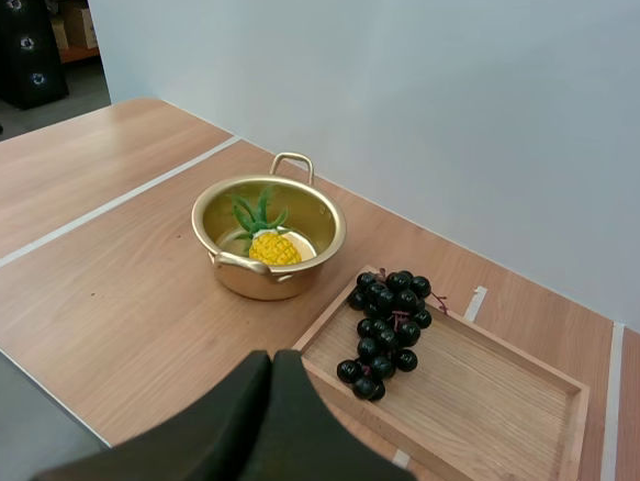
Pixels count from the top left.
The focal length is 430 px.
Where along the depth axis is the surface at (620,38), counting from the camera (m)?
Close to 0.388 m.

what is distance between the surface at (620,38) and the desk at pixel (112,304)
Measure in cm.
54.8 cm or so.

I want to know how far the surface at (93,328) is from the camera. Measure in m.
It's roughly 0.411 m from the lens.

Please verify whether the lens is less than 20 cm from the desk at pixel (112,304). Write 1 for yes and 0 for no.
0

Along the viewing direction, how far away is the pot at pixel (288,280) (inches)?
About 17.1 in from the camera.

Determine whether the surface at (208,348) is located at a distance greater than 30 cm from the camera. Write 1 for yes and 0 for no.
1

